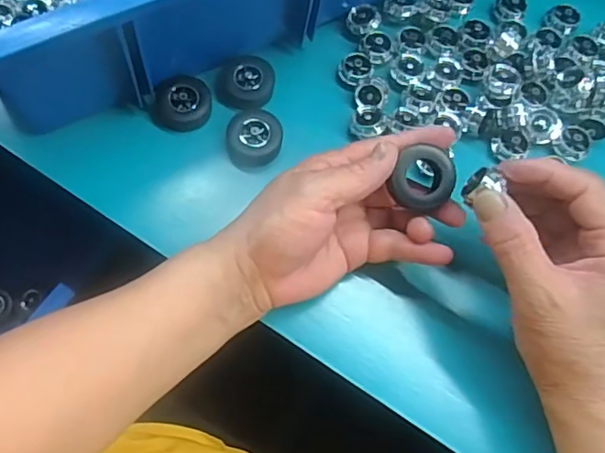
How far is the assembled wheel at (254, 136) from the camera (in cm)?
38.6
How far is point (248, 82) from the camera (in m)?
0.391
